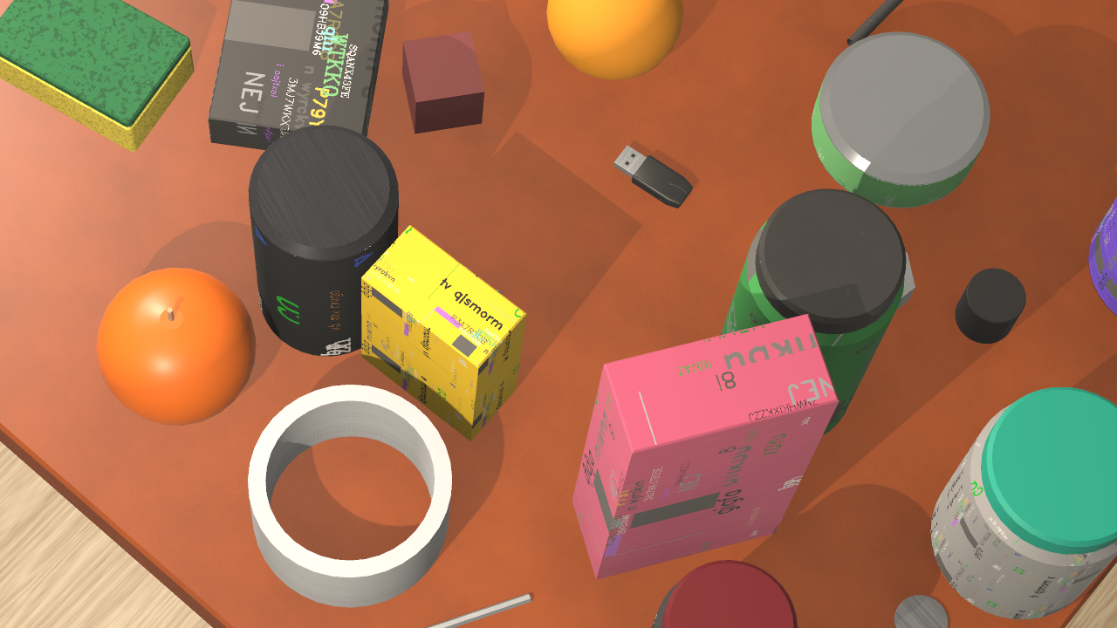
Along the camera's viewing axis, the cylinder @ (990, 305) is one thousand two hundred thirteen millimetres out.
From the lens, the can @ (319, 233) is about one thousand one hundred millimetres away.
Of the two, pixel (912, 304) and the box @ (700, 444), the farther is pixel (912, 304).
